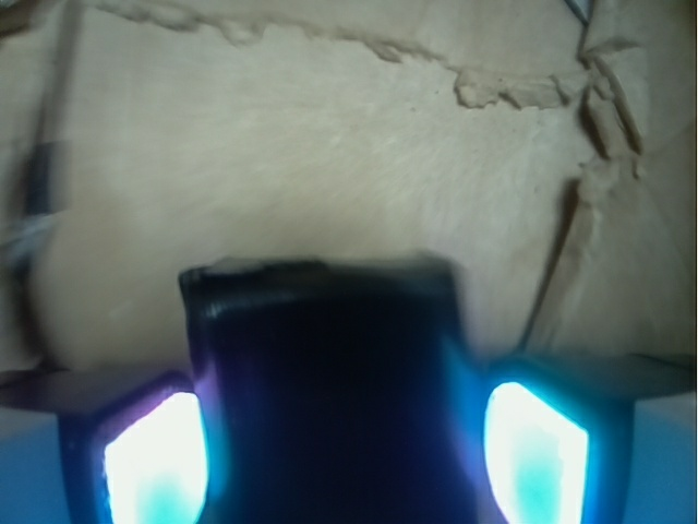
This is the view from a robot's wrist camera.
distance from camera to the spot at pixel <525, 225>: 7 cm
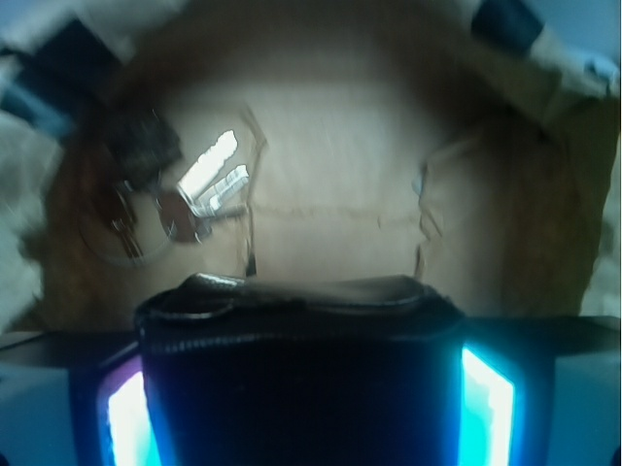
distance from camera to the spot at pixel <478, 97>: 18 cm
